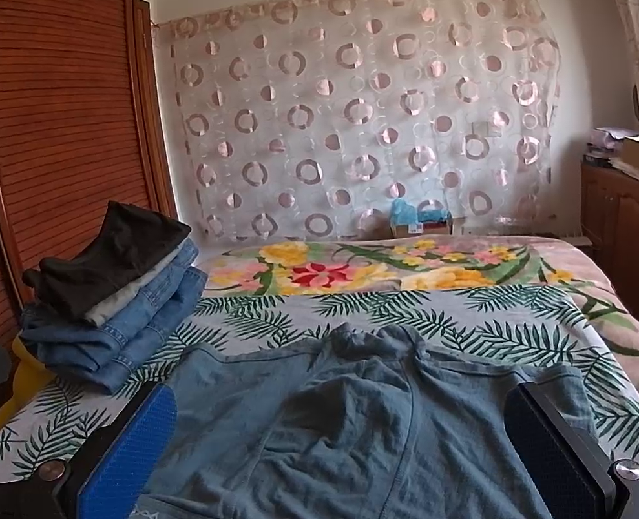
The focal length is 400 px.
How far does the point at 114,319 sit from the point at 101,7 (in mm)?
1274

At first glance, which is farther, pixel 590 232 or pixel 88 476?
pixel 590 232

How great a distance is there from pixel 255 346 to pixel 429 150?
2050 mm

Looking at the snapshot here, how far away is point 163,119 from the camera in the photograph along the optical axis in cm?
249.8

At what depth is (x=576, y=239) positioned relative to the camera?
199.0 centimetres

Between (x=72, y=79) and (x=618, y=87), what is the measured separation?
2.683 metres

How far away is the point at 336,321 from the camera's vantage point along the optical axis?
434 mm

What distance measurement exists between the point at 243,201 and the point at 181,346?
2.165 meters

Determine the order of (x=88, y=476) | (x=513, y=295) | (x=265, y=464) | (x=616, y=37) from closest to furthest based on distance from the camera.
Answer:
(x=88, y=476)
(x=265, y=464)
(x=513, y=295)
(x=616, y=37)

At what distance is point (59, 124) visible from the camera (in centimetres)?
97.6

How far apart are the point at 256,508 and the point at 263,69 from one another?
2.425 metres

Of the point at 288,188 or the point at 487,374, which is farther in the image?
the point at 288,188

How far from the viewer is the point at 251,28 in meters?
2.190

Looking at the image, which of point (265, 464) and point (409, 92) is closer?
point (265, 464)

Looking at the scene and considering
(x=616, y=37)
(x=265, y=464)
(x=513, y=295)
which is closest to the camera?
(x=265, y=464)

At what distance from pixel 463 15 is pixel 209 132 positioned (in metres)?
1.678

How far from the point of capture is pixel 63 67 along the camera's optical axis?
95.9 cm

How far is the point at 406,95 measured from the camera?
214.0 centimetres

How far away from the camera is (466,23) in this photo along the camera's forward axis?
193.6 cm

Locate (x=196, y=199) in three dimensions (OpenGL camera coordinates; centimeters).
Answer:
(-80.9, 39.6, -260.2)

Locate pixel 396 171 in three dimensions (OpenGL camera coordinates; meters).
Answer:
(0.433, 0.505, -2.281)

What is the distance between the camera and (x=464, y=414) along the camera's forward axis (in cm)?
26.0

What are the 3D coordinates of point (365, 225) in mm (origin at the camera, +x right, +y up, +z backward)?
(268, 199, -2402)
